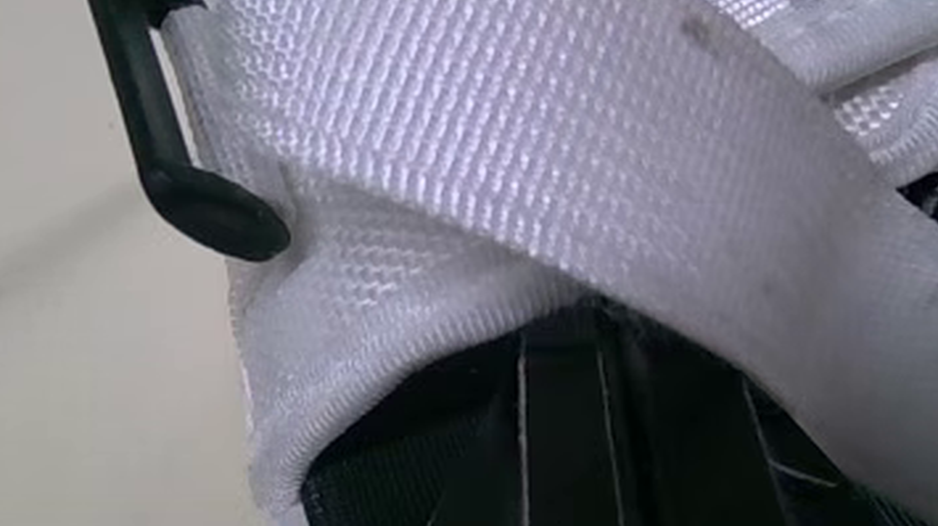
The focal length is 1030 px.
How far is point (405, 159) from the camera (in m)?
0.071
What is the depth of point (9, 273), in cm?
14.7
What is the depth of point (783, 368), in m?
0.074
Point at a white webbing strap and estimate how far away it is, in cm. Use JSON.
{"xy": [458, 54], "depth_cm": 7.0}
